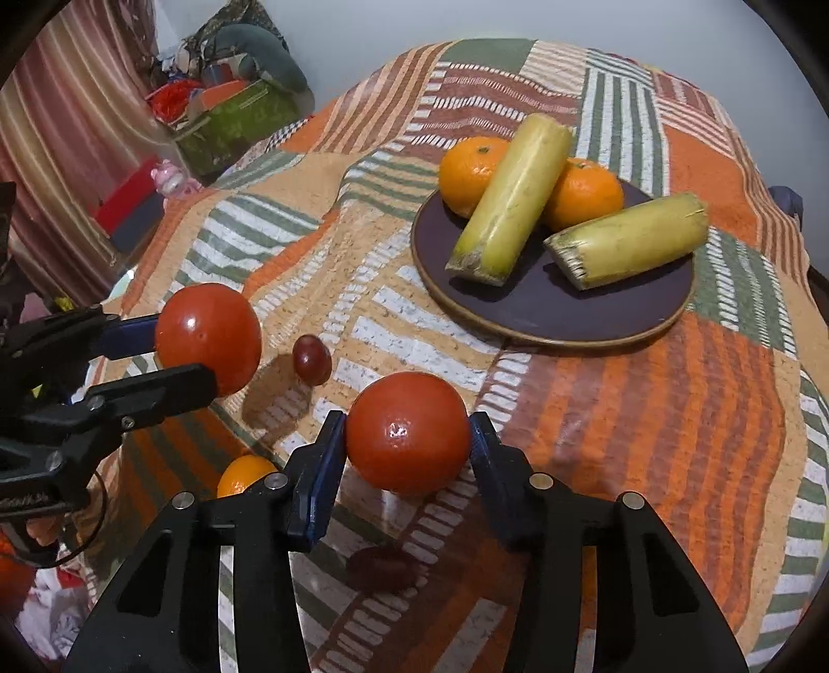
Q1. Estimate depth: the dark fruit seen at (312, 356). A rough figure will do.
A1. Roughly 6 in from the viewpoint.

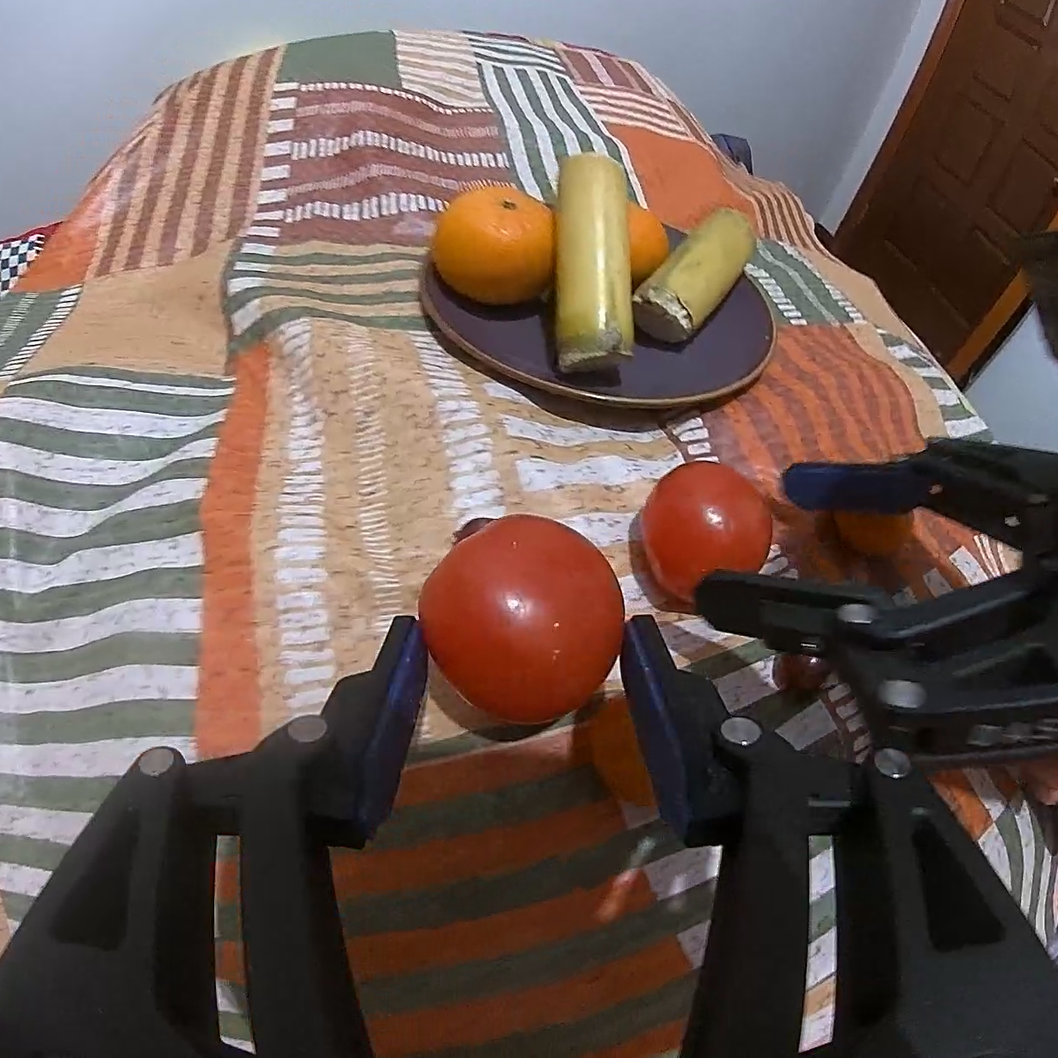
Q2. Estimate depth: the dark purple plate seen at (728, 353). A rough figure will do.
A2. Roughly 10 in from the viewpoint.

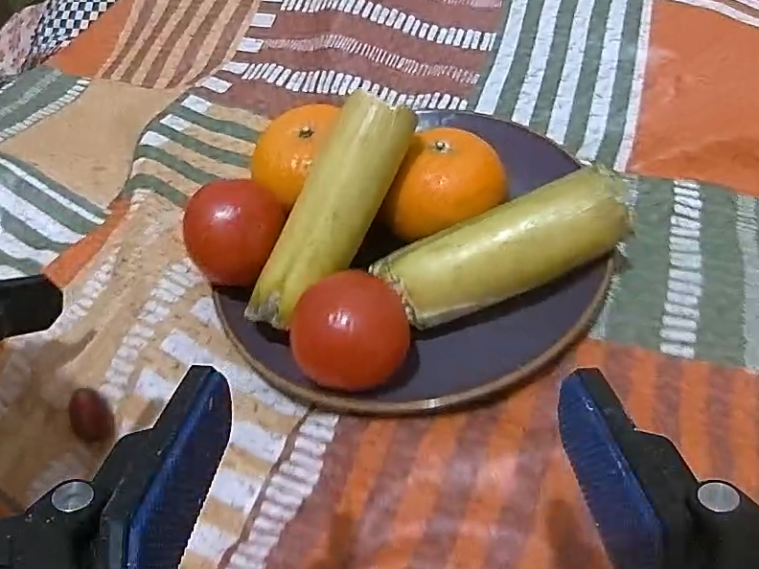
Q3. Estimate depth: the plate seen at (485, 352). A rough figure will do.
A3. Roughly 9 in from the viewpoint.

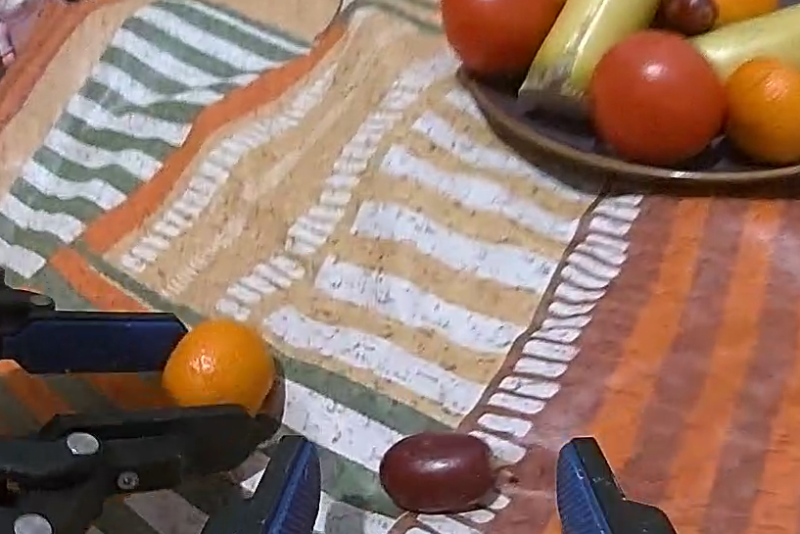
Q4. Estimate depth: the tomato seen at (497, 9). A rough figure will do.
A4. Roughly 8 in from the viewpoint.

